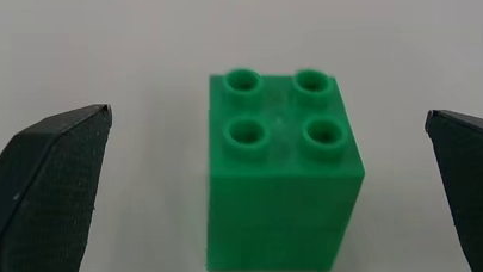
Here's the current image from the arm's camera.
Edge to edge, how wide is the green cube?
3.0 cm
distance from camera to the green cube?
9.3 cm
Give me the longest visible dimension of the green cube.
4.8 cm
